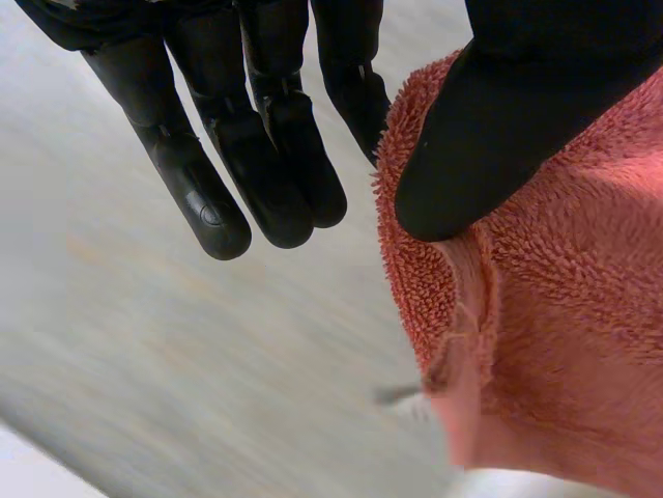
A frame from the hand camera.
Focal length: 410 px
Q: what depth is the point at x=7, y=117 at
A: The point at x=7, y=117 appears at a camera distance of 544 millimetres.
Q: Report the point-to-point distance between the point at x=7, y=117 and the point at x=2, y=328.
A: The direct distance between the point at x=7, y=117 and the point at x=2, y=328 works out to 281 millimetres.
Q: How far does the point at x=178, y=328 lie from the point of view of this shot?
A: The estimated depth of the point at x=178, y=328 from the camera is 523 millimetres.
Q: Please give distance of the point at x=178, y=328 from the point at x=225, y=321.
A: The Euclidean distance from the point at x=178, y=328 to the point at x=225, y=321 measures 60 millimetres.
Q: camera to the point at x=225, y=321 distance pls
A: The depth at the point at x=225, y=321 is 526 millimetres.
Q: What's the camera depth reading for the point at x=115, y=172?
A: The distance from the camera to the point at x=115, y=172 is 542 millimetres.
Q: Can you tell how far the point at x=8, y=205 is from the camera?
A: From the lens, the point at x=8, y=205 is about 530 millimetres away.
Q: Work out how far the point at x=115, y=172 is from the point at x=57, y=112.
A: The 3D distance between the point at x=115, y=172 and the point at x=57, y=112 comes to 118 millimetres.
